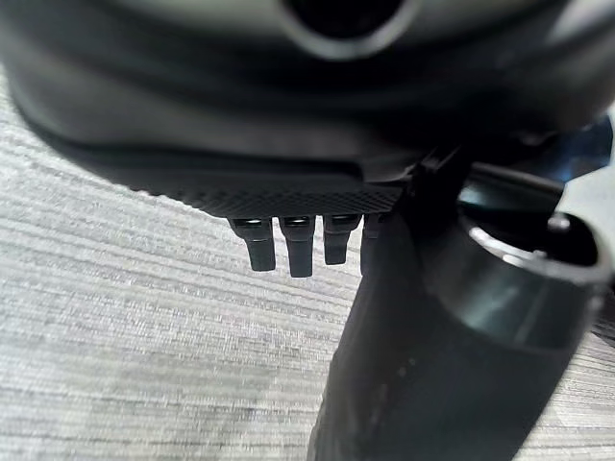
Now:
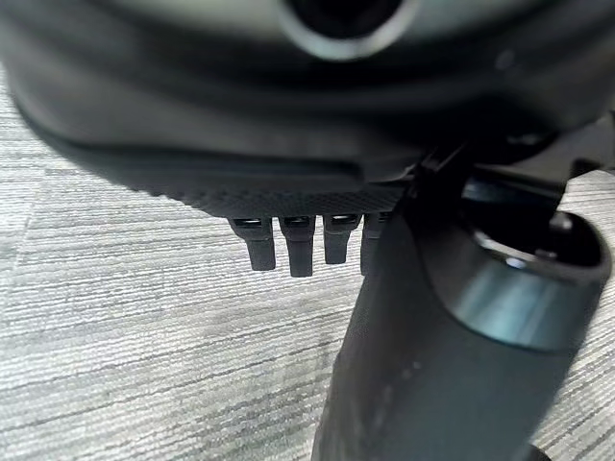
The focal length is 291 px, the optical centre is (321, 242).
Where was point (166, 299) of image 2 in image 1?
[57, 328]
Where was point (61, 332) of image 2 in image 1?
out of view
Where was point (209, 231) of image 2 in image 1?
[149, 270]
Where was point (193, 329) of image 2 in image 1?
[64, 373]
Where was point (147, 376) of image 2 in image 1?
out of view
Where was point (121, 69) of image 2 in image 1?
on the gripper
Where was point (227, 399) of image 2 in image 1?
out of view
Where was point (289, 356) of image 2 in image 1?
[154, 445]
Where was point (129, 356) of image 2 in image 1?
out of view
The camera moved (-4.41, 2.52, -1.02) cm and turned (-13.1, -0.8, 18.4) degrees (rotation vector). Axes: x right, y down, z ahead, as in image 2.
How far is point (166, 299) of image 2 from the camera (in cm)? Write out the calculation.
Match in image 1: (57, 328)
Lens distortion: small
Without the rotation = (57, 328) rotated by (13.1, 0.8, -18.4) degrees = (109, 331)
Disparity in x = 109 - 166 = -57 px
Pixels from centre = 109 - 321 = -212 px
Depth = (focal length * move right - pixels from centre * move ahead) / disparity = (291 * (-4.41) - (-212) * (-1.02)) / (-57) = (-1283.31 - 216.24) / (-57) = -1499.55 / (-57) = 26.3 cm
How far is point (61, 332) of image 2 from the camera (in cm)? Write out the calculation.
Match in image 1: out of view, so can't triangulate
Depth ~ 22.4 cm
